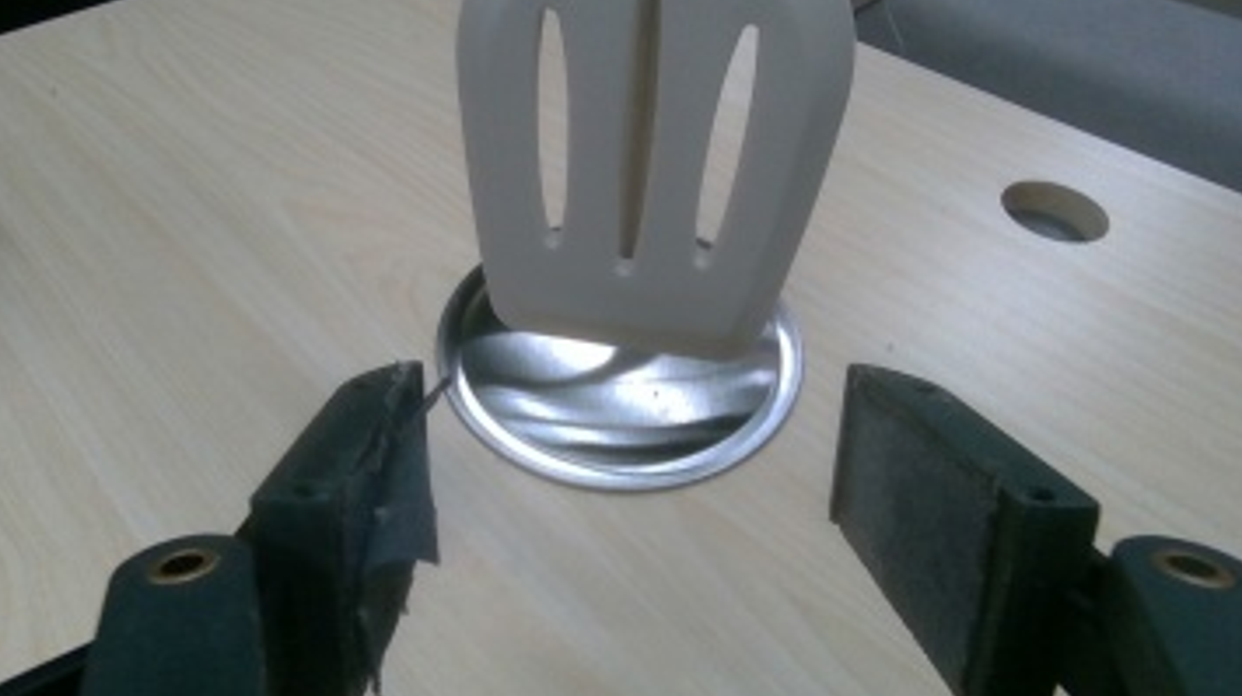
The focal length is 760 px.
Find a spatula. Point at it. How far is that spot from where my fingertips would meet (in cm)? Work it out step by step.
Where the fingertips would meet: at (622, 407), depth ≈ 11.2 cm
Spatula: at (617, 281), depth ≈ 17.1 cm
Ahead = object depth - fingertip depth = 17.1 - 11.2 = 5.9 cm
Right of the fingertips ≈ 0.4 cm
Down from the fingertips ≈ -2.5 cm
Straight-line distance = sqrt(ahead^2 + right^2 + down^2) = sqrt(5.9^2 + 0.4^2 + (-2.5)^2) = 6.4 cm
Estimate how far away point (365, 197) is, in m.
0.379
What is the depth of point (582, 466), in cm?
27.2
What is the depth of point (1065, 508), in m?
0.067
